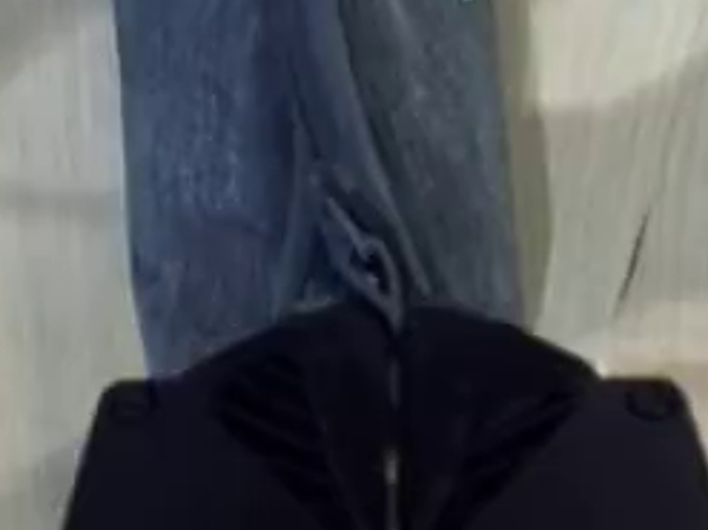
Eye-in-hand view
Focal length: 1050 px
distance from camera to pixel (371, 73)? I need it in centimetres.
about 20.0 centimetres
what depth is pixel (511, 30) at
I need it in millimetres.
about 273 millimetres
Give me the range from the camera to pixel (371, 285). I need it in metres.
about 0.195 metres
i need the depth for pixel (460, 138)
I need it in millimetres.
about 209 millimetres
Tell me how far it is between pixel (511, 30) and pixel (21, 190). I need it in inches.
about 5.6 inches
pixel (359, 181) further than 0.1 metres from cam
yes
